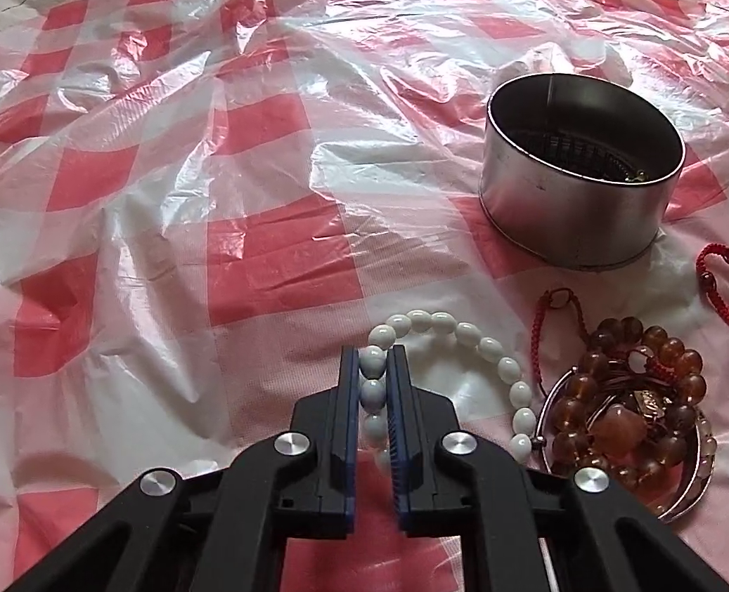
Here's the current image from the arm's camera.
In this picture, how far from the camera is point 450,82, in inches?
Approximately 10.1in
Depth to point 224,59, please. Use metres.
Approximately 0.301m
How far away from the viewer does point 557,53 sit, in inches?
Approximately 10.7in
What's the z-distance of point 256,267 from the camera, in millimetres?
Approximately 163mm
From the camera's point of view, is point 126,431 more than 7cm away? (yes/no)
Yes
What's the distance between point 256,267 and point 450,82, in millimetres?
Approximately 185mm
